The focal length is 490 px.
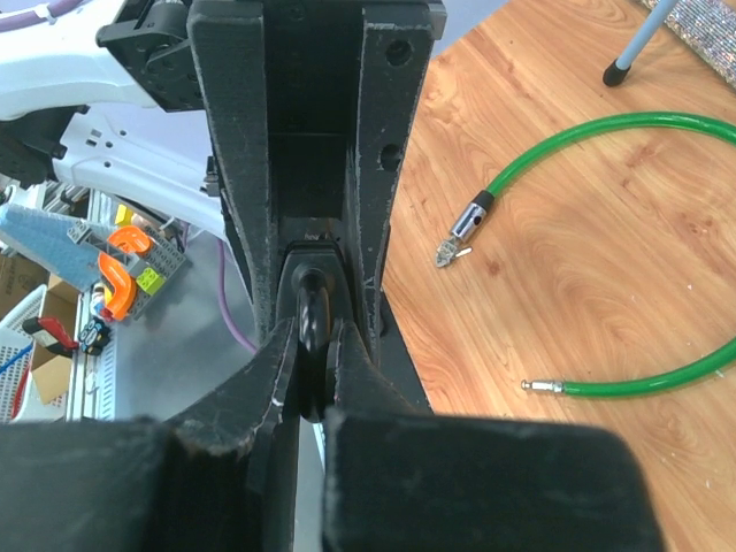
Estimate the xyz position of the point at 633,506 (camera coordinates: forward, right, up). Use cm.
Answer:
(3.2, 1.7, -1.4)

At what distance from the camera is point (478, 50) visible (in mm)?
658

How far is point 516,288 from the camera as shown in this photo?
1.592 ft

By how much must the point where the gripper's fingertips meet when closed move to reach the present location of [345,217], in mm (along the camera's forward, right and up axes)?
(26, 9, 38)

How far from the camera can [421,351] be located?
19.97 inches

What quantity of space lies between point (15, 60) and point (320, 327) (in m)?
0.31

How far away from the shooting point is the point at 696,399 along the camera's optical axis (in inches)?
14.82

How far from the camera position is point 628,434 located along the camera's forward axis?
0.39 metres

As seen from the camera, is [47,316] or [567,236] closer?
[567,236]

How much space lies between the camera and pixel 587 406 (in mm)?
410

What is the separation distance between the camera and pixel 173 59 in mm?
248

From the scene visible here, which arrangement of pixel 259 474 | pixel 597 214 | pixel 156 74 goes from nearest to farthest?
pixel 259 474
pixel 156 74
pixel 597 214

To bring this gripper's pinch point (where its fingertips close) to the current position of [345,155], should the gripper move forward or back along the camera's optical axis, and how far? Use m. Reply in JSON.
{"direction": "forward", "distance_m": 0.022}

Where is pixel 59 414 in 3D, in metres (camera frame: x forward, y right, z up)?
(0.802, -0.529, -0.238)

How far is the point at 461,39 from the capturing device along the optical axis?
0.69 meters

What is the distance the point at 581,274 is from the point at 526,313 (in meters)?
0.06

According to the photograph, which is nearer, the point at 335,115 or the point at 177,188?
the point at 335,115

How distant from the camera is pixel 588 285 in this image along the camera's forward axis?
0.45m

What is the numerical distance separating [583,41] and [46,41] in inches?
21.29

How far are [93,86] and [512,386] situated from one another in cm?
40.0

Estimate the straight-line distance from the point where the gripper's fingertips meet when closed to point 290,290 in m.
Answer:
0.02

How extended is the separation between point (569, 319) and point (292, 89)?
365 millimetres

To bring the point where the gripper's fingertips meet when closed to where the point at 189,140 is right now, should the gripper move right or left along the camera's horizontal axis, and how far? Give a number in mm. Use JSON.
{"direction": "left", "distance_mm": 164}

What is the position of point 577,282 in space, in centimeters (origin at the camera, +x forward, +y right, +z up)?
(45.8, 18.7, -0.6)

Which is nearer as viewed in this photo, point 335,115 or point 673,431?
point 335,115

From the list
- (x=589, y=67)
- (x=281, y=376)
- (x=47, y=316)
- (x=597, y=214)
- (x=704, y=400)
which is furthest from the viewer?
(x=47, y=316)

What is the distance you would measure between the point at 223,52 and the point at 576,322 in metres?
0.39
